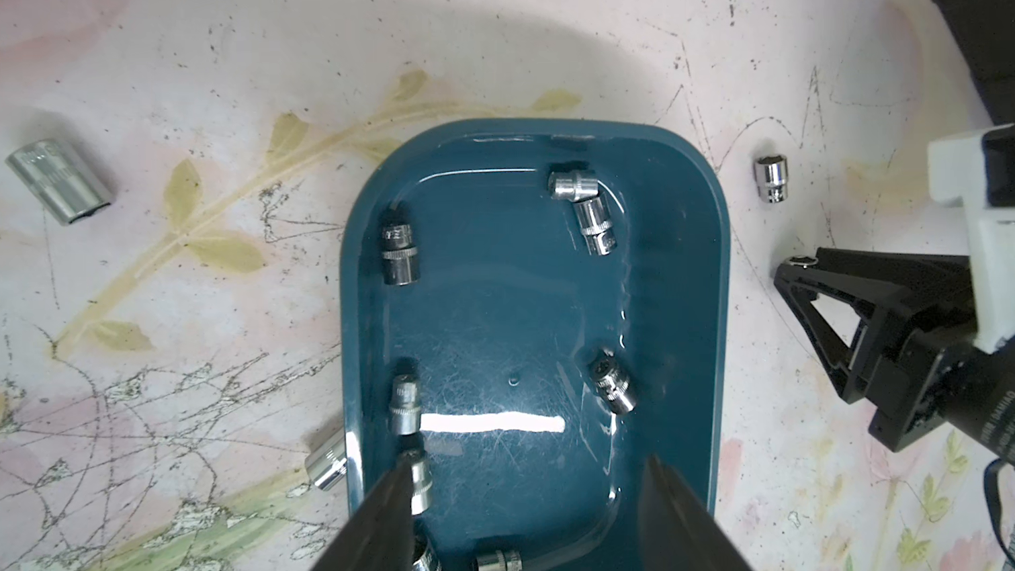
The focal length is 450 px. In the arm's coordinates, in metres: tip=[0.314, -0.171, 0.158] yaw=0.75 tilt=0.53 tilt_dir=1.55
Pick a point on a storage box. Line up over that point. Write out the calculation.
Storage box: pixel (508, 320)
Spot straight below the gripper: (423, 320)
Offset right in the image: about 0.044 m
Offset up in the image: about -0.006 m
Image right, in the arm's axes = (cos(yaw), sin(yaw)) = (cos(0.75), sin(0.75)) = (0.732, 0.682)
Image up, in the arm's axes = (-sin(yaw), cos(yaw)) = (-0.682, 0.732)
Move = offset right * image right + offset up * image up = 0.044 * (0.732, 0.682) + (-0.006) * (-0.682, 0.732) = (0.036, 0.026) m
Target = tip + move = (0.314, -0.171) + (0.036, 0.026) = (0.350, -0.145) m
Distance to move = sqrt(0.036^2 + 0.026^2) = 0.044 m
Lined up already (within 0.02 m)? 0.044 >= 0.02, so no
